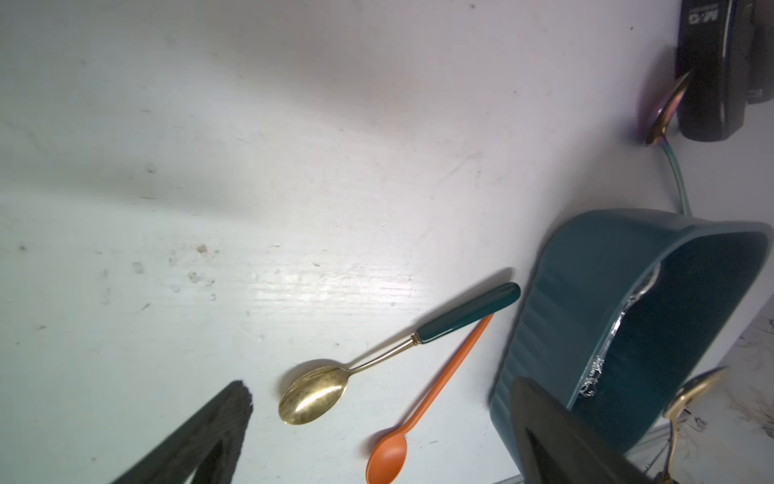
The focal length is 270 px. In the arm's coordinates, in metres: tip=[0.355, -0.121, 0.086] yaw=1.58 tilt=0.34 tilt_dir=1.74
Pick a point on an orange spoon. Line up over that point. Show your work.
Orange spoon: pixel (388, 457)
Where the gripper would land: (341, 277)
Offset right in the picture ≈ 0.030 m
Offset up in the picture ≈ -0.182 m
Picture right, in the arm's axes = (cos(yaw), sin(yaw)) = (cos(1.58), sin(1.58)) = (-0.009, 1.000)
Picture up, in the arm's axes = (-sin(yaw), cos(yaw)) = (-1.000, -0.009)
Move = offset right × picture right + offset up × picture up = 0.030 × (-0.009, 1.000) + (-0.182) × (-1.000, -0.009) = (0.182, 0.032) m
Goal = tip + move = (0.355, -0.121) + (0.182, 0.032) = (0.537, -0.089) m
Length of the move = √(0.182² + 0.032²) = 0.185 m
Lined up to begin with (within 0.02 m)? 0.185 ≥ 0.02, so no
